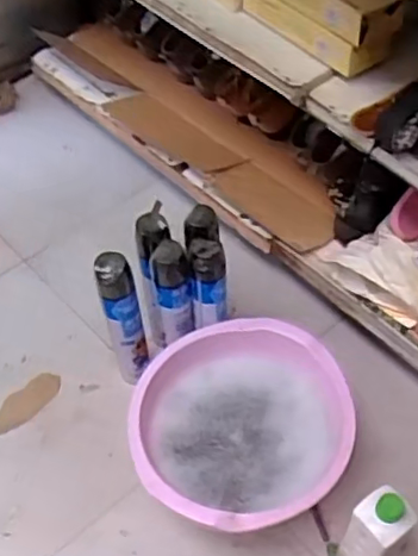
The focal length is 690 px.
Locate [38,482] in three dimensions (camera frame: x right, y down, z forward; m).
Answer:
(-0.303, 0.366, 1.237)

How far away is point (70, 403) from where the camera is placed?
1330 mm

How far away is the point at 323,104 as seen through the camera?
1189 millimetres

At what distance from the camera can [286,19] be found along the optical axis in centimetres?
121.1

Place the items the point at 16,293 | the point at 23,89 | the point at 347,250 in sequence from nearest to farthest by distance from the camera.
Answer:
the point at 347,250 → the point at 16,293 → the point at 23,89

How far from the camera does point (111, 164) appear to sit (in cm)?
171.8

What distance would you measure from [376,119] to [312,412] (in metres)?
0.512

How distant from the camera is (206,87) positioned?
1.530 m

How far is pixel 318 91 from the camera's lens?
46.87 inches

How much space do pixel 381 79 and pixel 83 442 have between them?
2.729 ft

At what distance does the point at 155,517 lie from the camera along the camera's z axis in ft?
3.899

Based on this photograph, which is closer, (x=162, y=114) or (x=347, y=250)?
(x=347, y=250)

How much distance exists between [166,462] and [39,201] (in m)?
0.785

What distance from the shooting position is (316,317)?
4.812ft

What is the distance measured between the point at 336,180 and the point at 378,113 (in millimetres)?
270

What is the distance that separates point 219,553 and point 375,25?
2.979 feet

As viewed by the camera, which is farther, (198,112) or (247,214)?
(198,112)

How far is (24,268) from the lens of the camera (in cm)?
150.2

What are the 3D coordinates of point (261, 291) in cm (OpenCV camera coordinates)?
(11.3, 2.9, 149.4)

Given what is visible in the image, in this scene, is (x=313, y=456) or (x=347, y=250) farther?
(x=347, y=250)

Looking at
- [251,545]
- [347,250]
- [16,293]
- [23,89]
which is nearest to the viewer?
[251,545]

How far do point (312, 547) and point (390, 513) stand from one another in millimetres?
210

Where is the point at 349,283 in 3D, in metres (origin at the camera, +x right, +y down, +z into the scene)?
(0.273, 0.012, 1.336)
